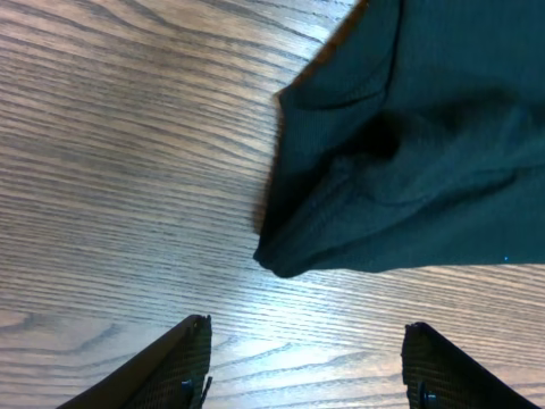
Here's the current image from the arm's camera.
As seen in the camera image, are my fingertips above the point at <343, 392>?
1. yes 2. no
1
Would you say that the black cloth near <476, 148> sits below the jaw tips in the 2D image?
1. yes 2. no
2
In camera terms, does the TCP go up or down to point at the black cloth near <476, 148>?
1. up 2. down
1
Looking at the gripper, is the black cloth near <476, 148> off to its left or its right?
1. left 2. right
2
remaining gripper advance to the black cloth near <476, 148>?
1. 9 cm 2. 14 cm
1
